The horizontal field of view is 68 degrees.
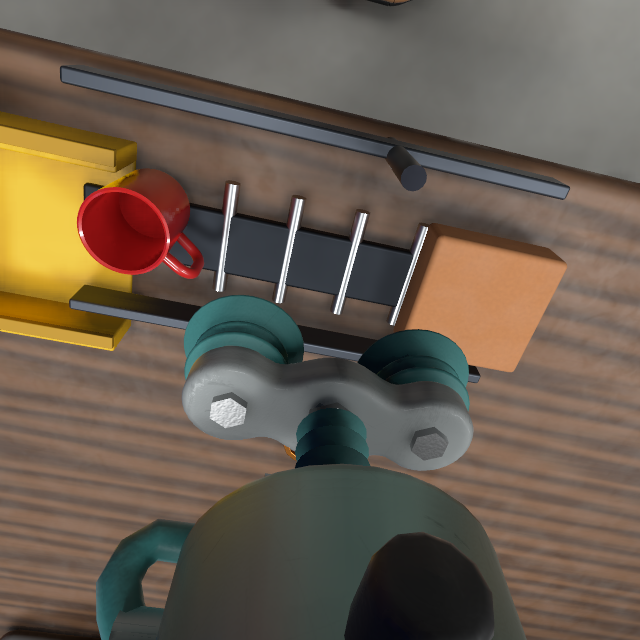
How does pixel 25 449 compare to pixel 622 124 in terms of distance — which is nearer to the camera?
pixel 25 449

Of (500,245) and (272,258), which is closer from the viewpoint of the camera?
(500,245)

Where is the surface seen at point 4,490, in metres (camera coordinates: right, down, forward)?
(-0.483, 0.261, 0.724)

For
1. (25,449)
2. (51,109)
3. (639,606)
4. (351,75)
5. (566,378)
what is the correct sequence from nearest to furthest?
1. (51,109)
2. (566,378)
3. (25,449)
4. (639,606)
5. (351,75)

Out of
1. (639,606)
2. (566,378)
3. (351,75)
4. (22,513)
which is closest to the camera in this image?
(566,378)

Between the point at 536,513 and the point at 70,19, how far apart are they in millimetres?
1458

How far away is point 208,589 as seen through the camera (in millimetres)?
56

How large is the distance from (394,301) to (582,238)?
22.0 cm

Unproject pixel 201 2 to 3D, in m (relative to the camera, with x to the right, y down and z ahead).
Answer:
(-0.283, -0.758, 1.129)

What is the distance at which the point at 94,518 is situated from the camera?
0.756 meters

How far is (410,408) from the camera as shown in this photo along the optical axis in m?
0.110

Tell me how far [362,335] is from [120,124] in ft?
1.154

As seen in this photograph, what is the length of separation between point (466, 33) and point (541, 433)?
3.266 ft

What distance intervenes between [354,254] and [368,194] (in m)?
0.065

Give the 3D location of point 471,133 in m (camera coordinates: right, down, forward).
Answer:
(0.408, -0.503, 1.275)

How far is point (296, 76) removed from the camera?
1.207m

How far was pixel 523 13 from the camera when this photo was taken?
1.143 m

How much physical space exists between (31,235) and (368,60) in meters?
0.978

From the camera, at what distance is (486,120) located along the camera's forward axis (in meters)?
1.260

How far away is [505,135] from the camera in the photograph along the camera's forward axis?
1278 mm

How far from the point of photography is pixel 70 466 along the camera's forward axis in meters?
0.700

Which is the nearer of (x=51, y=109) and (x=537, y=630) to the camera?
(x=51, y=109)

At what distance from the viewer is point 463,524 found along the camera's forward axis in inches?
2.57
